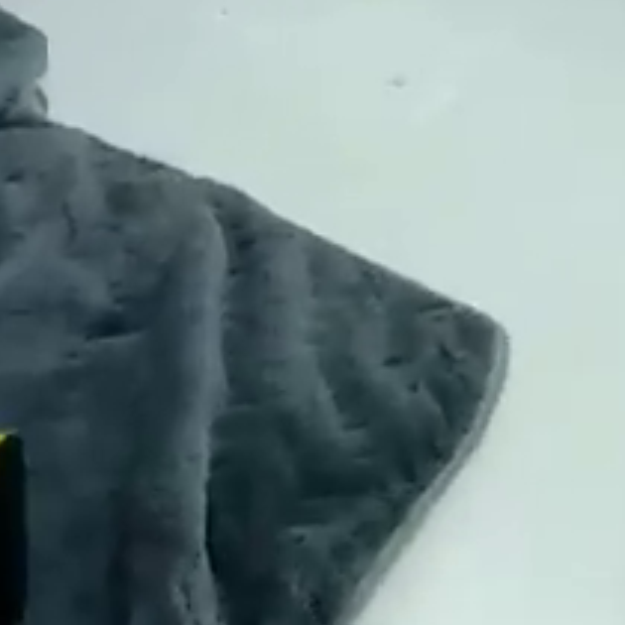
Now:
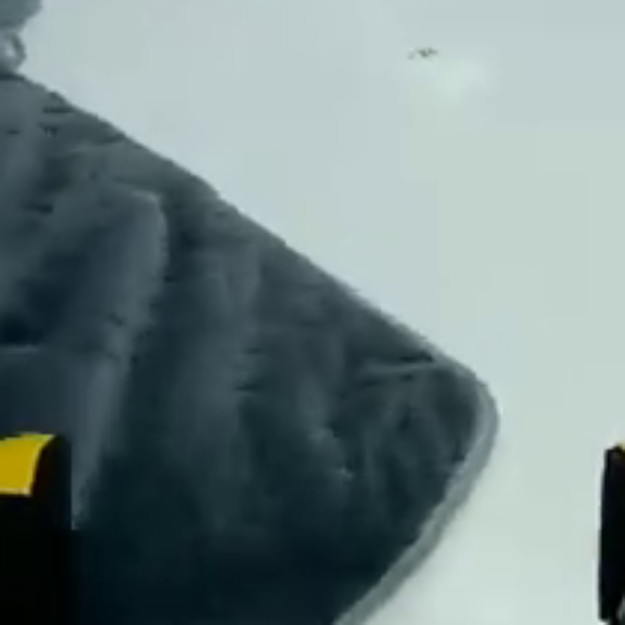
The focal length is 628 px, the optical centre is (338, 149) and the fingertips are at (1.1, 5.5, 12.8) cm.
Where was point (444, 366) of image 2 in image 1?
[462, 309]
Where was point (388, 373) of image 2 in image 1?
[422, 318]
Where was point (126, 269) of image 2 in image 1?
[202, 265]
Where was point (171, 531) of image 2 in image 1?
[277, 456]
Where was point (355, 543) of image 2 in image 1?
[422, 445]
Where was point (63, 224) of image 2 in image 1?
[137, 237]
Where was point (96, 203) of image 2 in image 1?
[164, 218]
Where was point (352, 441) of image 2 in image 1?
[406, 372]
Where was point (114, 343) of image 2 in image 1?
[206, 323]
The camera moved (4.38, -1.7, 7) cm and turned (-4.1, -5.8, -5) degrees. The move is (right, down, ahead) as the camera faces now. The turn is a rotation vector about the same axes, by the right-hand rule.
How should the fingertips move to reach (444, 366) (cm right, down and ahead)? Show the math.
Same point in image 1: (462, 309)
Lens distortion: large, but it has little effect on this depth
Corrected for the turn = (462, 309) rotated by (4.1, 5.8, 5) degrees = (514, 278)
Disparity in y = 278 - 366 = -88 px
Pixels from centre = 278 - 149 = 129 px
Depth = (focal length · move down - pixels from centre · move ahead) / disparity = (628 · (-1.7) - 129 · 7) / (-88) = (-1067.6 - 903) / (-88) = -1970.6 / (-88) = 22.4 cm
Right of the camera ≈ 4.0 cm
Down from the camera ≈ 8.2 cm
From the fingertips = (right, down, depth) - fingertips = (4.0, 8.2, 22.4) - (1.1, 5.5, 12.8) = (2.9, 2.7, 9.6) cm
Would the fingertips close on that exact spot? no
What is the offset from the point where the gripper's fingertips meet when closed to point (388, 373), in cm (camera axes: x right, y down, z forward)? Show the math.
Same point in image 1: (422, 318)
Lens distortion: small
Corrected for the turn = (422, 318) rotated by (4.1, 5.8, 5) degrees = (473, 283)
Disparity in y = 283 - 373 = -90 px
Pixels from centre = 283 - 149 = 134 px
Depth = (focal length · move down - pixels from centre · move ahead) / disparity = (628 · (-1.7) - 134 · 7) / (-90) = (-1067.6 - 938) / (-90) = -2005.6 / (-90) = 22.3 cm
Right of the camera ≈ 1.8 cm
Down from the camera ≈ 8.4 cm
From the fingertips = (right, down, depth) - fingertips = (1.8, 8.4, 22.3) - (1.1, 5.5, 12.8) = (0.7, 2.9, 9.5) cm
Would the fingertips close on that exact spot? no
